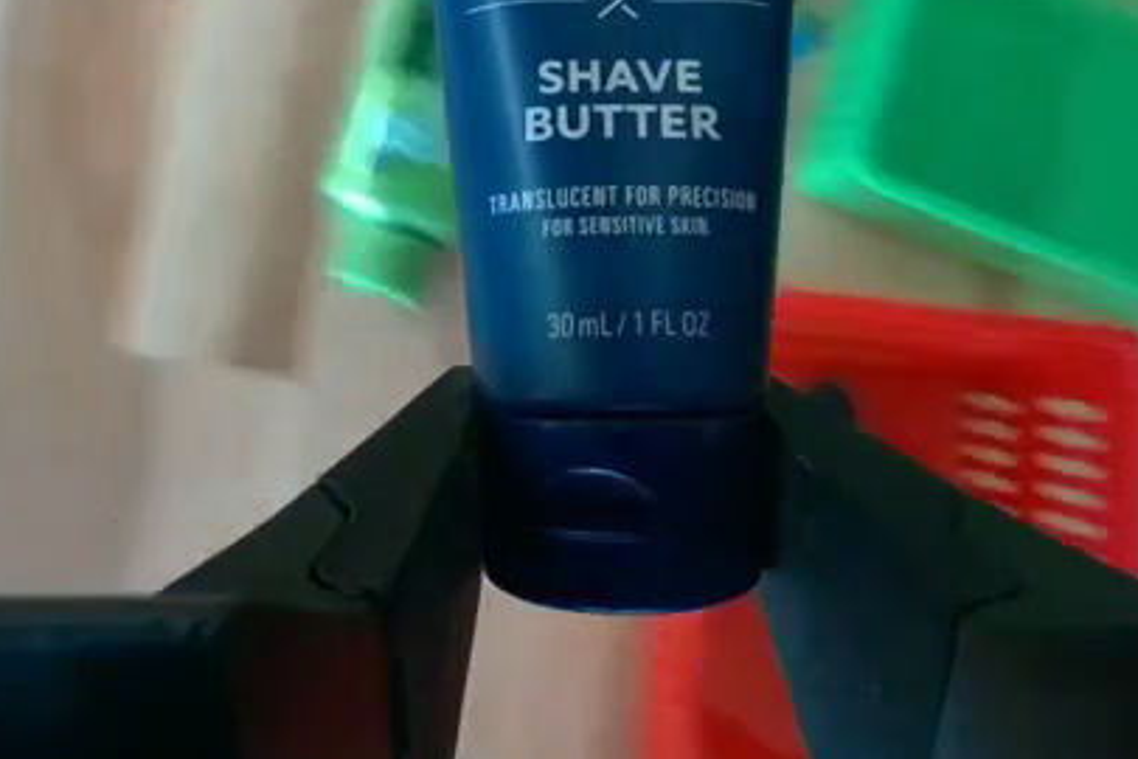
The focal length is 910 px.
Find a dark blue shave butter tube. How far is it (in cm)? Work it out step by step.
Position in the image: (605, 181)
Opposite edges: (456, 185), (779, 185)
Size in the image = 779 - 456 = 323 px
Real size ~ 3.1 cm
Distance from the camera = focal length * real size / size in the image = 910 * 3.1 / 323 = 8.7 cm
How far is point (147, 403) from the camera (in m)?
0.219
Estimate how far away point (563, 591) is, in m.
0.087
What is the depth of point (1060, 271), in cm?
22.1
